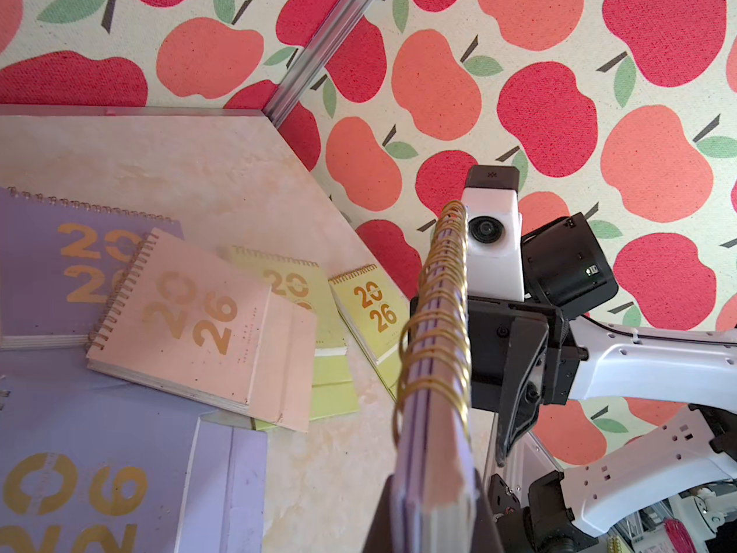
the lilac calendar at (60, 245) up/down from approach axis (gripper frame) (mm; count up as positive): -52
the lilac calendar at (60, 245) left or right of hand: left
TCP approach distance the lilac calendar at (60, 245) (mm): 258
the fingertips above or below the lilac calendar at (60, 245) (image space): below
